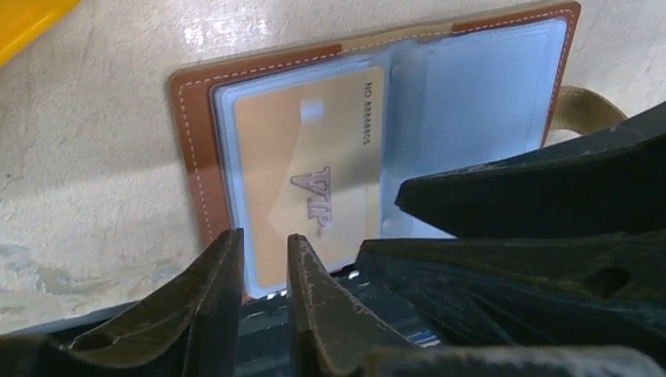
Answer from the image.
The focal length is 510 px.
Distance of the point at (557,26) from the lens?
approx. 7.7 in
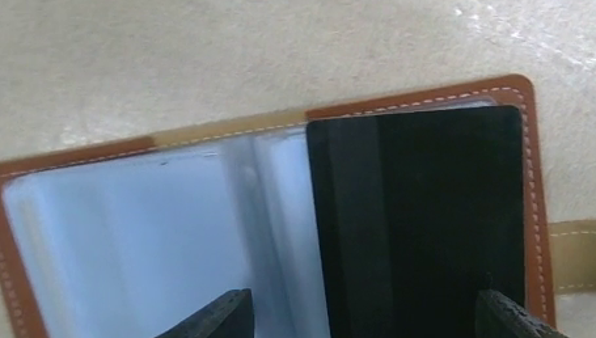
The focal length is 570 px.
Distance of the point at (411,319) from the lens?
approx. 5.9 in
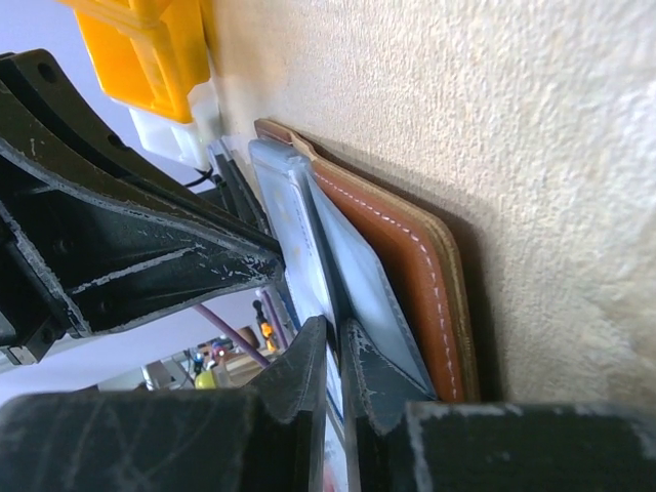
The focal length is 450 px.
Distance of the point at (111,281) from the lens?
approx. 7.0 in
